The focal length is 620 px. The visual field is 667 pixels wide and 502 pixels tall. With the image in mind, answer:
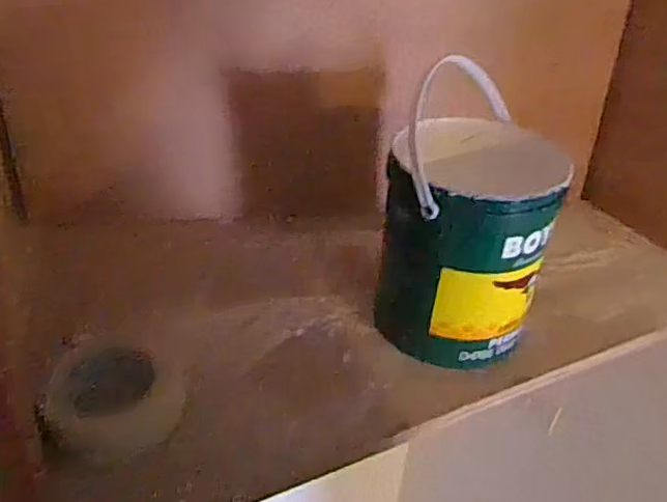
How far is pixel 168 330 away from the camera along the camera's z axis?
0.617m

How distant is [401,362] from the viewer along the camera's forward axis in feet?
2.003

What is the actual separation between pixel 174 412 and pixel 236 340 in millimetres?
107

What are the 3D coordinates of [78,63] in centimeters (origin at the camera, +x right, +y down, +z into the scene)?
(-33.0, -24.2, 79.6)

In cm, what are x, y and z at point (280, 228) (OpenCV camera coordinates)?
(-7.1, -3.0, 81.7)

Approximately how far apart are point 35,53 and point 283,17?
1.026 feet

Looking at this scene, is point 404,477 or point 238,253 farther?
point 238,253

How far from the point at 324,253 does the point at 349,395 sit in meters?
0.248

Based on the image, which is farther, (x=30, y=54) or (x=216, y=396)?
(x=30, y=54)

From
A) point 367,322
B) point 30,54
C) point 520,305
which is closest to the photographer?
point 520,305

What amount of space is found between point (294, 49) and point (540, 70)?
0.353 metres

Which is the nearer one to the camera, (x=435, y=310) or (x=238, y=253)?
(x=435, y=310)

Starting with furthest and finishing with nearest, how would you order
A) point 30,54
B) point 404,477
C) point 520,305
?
1. point 30,54
2. point 520,305
3. point 404,477

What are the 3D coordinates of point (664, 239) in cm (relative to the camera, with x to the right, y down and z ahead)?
(45.1, -1.6, 84.0)

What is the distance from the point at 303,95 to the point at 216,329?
0.353 meters

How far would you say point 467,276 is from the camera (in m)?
0.578

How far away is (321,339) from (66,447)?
26.4 centimetres

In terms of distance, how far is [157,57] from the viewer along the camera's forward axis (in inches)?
32.39

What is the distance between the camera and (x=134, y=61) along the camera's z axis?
819 millimetres

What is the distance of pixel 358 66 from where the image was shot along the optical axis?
829mm

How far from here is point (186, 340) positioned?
2.003 feet

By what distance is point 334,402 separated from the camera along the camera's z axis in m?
0.587

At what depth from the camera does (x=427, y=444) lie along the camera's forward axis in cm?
56.9
